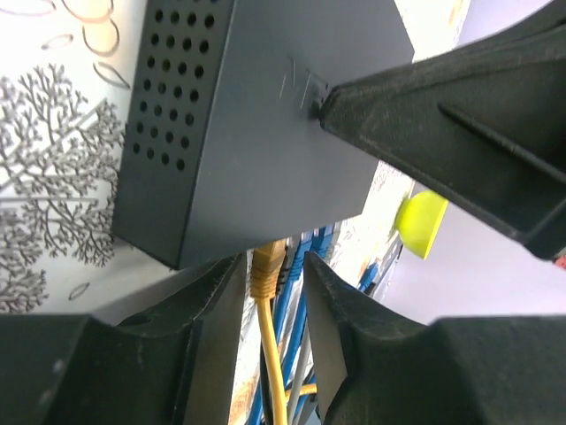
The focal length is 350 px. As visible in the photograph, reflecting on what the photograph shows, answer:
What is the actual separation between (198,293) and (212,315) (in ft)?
0.05

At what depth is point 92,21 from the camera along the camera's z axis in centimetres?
6.9

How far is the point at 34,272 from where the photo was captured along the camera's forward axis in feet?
0.25

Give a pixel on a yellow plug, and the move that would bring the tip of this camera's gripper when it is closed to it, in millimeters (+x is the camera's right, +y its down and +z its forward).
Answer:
(267,268), offset (-2, 4, -5)

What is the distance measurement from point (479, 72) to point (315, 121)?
0.163ft

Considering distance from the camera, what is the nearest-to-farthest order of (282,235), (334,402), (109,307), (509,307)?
1. (334,402)
2. (109,307)
3. (282,235)
4. (509,307)

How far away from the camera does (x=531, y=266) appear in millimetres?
579

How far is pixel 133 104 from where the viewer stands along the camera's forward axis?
0.266ft

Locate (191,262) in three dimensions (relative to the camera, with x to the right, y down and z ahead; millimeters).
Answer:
(-20, 11, 81)

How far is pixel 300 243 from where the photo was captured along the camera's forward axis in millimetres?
167

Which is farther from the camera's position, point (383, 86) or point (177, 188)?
point (383, 86)

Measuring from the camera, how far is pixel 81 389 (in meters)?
0.03

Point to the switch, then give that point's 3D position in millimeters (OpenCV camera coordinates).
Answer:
(248, 133), at (-7, -20, 84)

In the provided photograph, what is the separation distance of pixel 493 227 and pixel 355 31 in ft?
0.27

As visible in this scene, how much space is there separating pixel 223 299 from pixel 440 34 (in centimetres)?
39.0

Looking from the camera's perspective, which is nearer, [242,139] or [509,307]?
[242,139]

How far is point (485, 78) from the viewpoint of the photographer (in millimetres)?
102

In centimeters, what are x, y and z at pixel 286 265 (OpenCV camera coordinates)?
(0.5, 2.3, 16.2)

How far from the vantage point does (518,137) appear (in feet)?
0.36
